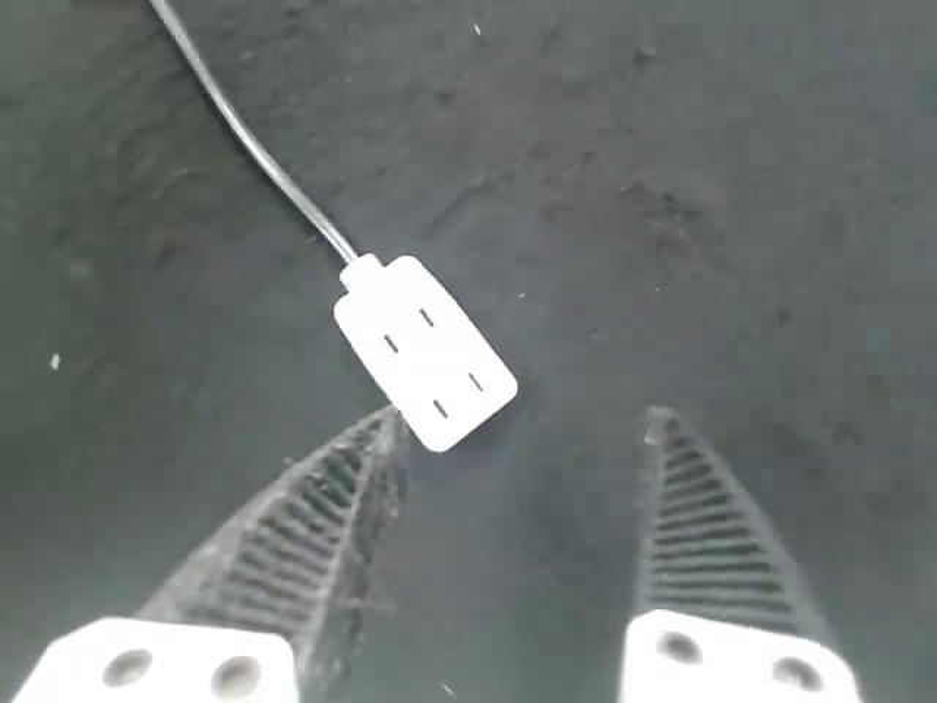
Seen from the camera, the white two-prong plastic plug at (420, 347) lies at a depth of 18.6 cm.
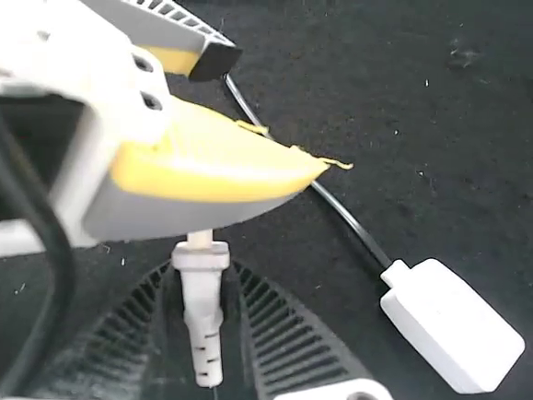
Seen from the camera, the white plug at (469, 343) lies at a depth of 15.9 cm.
